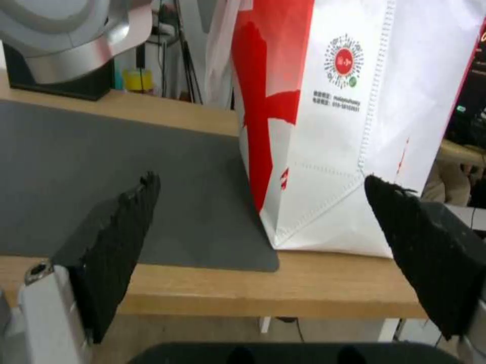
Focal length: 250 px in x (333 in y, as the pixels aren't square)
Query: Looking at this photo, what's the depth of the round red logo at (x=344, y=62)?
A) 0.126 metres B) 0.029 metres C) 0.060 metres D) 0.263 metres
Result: D)
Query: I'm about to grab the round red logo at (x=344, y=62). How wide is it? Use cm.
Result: 2.1 centimetres.
